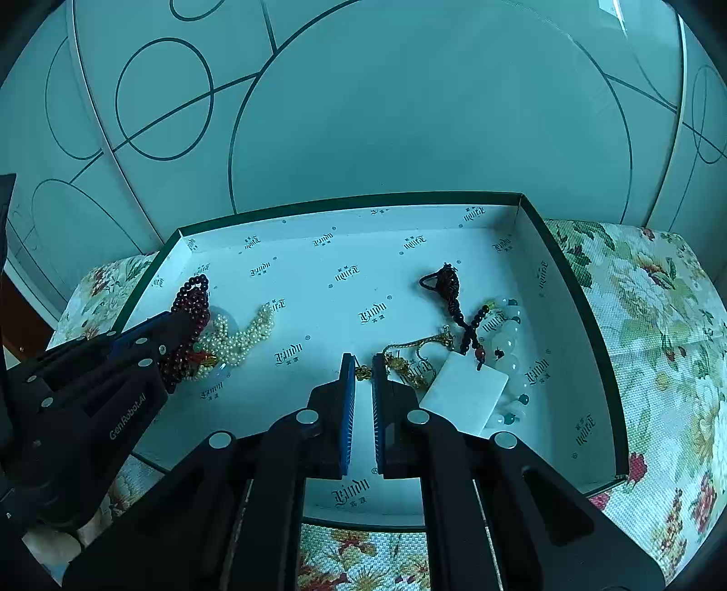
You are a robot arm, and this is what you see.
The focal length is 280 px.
Q: I want to know how far the surface at 353,192 is from the camera. I need it in cm.
A: 27.2cm
Q: Seen from the camera, which is farther off, the surface at 172,227 or the surface at 368,438?
A: the surface at 172,227
Q: what is distance between the surface at 589,262 and the surface at 368,438
I need it in cm.
A: 22.1cm
Q: Roughly how far is the surface at 425,418 from the surface at 172,227 in the actual scene in cm?
A: 39.3cm
Q: Does the surface at 425,418 sit beyond the 20cm mark from the camera? Return a boolean.
A: false
Q: Need depth of the surface at 596,232 from the camera. I need it in cm.
A: 20.2cm
